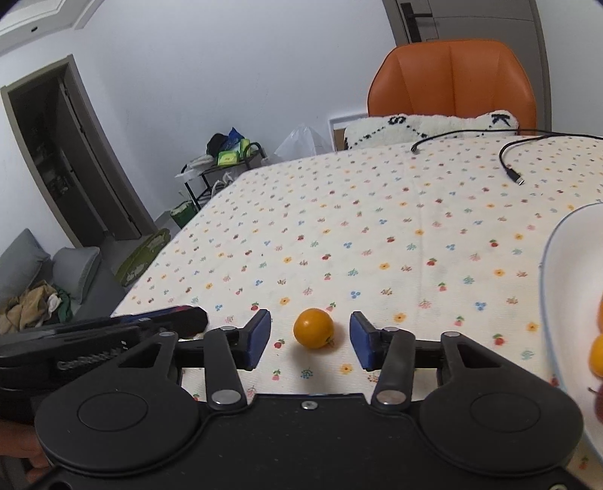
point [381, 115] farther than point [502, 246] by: 52.5 cm.
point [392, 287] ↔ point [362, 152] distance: 27.9 cm.
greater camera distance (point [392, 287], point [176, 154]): Point [176, 154].
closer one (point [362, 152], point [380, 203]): Point [380, 203].
